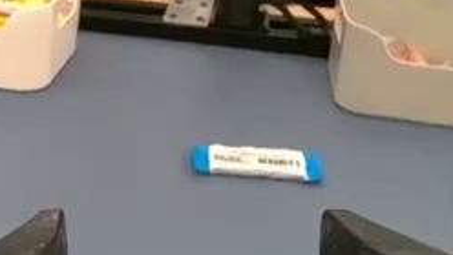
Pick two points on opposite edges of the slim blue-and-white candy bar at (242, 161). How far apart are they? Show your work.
Physical span ≈ 9.5 cm
Edges: (192, 157), (321, 168)
Span in the image = √((321 − 192)² + (168 − 157)²) = 129 px
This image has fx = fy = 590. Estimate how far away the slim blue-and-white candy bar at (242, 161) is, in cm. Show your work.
Depth = focal length × physical span ÷ span in the image = 590 × 9.5 ÷ 129 = 43.4 cm
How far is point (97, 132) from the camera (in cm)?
47.5
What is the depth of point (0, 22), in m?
0.504
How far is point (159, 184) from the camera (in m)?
0.419
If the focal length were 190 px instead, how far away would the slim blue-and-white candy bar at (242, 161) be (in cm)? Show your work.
Depth = focal length × physical span ÷ span in the image = 190 × 9.5 ÷ 129 = 14.0 cm
